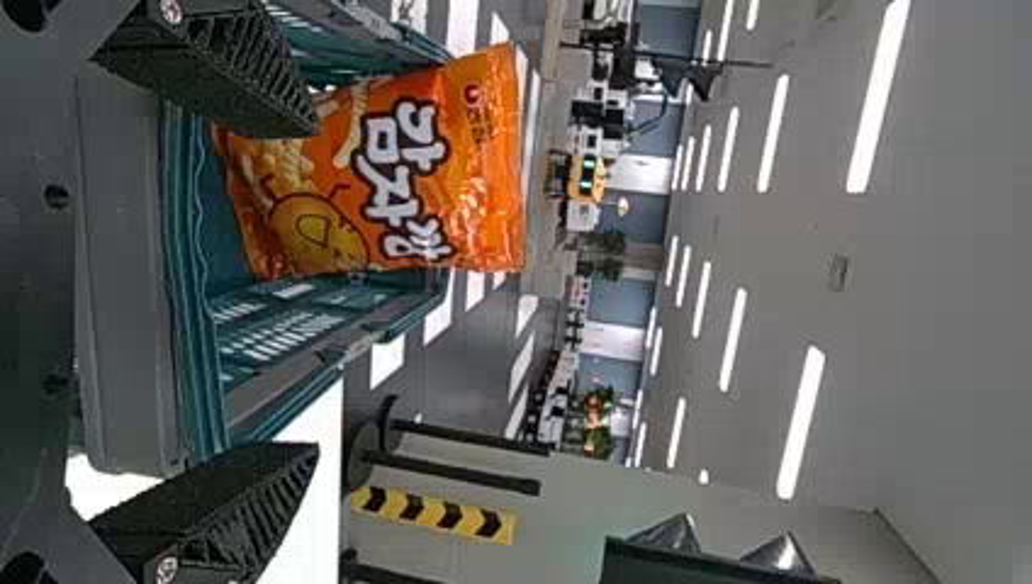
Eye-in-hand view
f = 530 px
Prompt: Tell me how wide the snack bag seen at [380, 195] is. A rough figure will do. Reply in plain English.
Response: The true width of the snack bag seen at [380, 195] is 13 centimeters.

